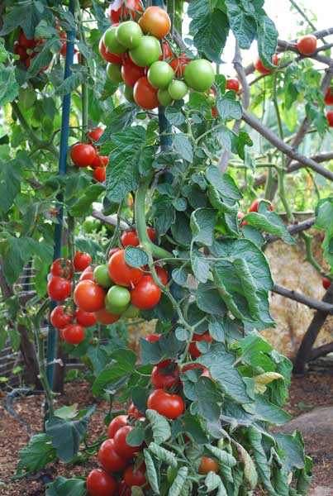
Whats the length of the cluster of tomatoes at pixel (x=63, y=293)
Use feet. Just the number.
0.7
Can u tell how long the green leaf at pixel (x=126, y=162) is
Use feet. Just the number.
0.5
Please check if the green tomato at pixel (x=199, y=74)'s width goes beyond 0.3 ft.
No
Does a 0.2 ft opening suffice to grasp the cluster of tomatoes at pixel (x=63, y=293) across its width?
No
distance from camera to the green leaf at pixel (x=126, y=162) (feet)? Just the number.
5.4
